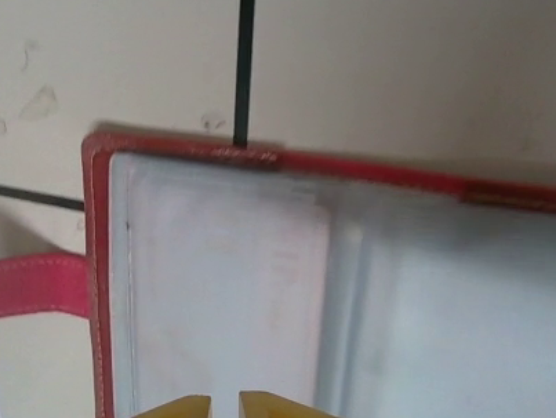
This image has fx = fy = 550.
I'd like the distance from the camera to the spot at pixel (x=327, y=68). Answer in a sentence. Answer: The distance from the camera to the spot at pixel (x=327, y=68) comes out to 12.9 cm.
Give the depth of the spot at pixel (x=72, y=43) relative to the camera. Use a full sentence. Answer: Seen from the camera, the spot at pixel (x=72, y=43) lies at a depth of 14.8 cm.
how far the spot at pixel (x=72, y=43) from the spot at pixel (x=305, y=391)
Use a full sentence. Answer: The straight-line distance between the spot at pixel (x=72, y=43) and the spot at pixel (x=305, y=391) is 11.5 cm.
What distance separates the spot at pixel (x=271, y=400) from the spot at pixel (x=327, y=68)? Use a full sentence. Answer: A string stretched from the spot at pixel (x=271, y=400) to the spot at pixel (x=327, y=68) would measure 7.7 cm.
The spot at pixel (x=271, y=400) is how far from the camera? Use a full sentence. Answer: The spot at pixel (x=271, y=400) is at a depth of 8.4 cm.
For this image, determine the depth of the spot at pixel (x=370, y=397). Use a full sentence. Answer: The distance between the lens and the spot at pixel (x=370, y=397) is 13.9 cm.
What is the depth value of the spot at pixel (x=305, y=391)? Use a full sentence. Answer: The depth at the spot at pixel (x=305, y=391) is 14.6 cm.
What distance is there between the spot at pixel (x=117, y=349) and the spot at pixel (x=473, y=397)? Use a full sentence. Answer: Between the spot at pixel (x=117, y=349) and the spot at pixel (x=473, y=397), the distance is 10.0 cm.
